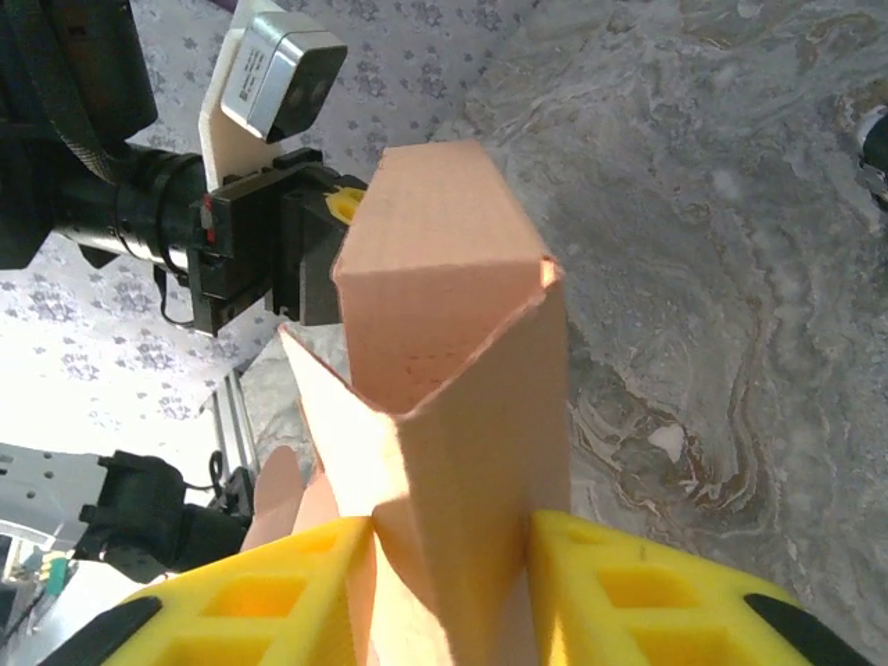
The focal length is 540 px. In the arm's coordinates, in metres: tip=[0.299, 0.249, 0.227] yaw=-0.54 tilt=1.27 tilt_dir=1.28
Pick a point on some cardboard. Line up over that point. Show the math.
Cardboard: pixel (441, 444)
Spot straight below the gripper: (452, 538)
Offset right in the picture ≈ 0.020 m (as if seen from straight overhead; perspective puts the point's pixel left of the landing spot)
Offset up in the picture ≈ -0.002 m
Picture right, in the arm's axes = (cos(yaw), sin(yaw)) = (cos(-0.54), sin(-0.54)) = (0.858, -0.514)
Picture up, in the arm's axes = (-sin(yaw), cos(yaw)) = (0.514, 0.858)
Move = offset right × picture right + offset up × picture up = 0.020 × (0.858, -0.514) + (-0.002) × (0.514, 0.858) = (0.016, -0.012) m
Goal = tip + move = (0.299, 0.249) + (0.016, -0.012) = (0.315, 0.237) m
Length of the move = √(0.016² + (-0.012)²) = 0.02000 m
Lined up before the move (within 0.02 m)? 0.02000 ≥ 0.02, so no
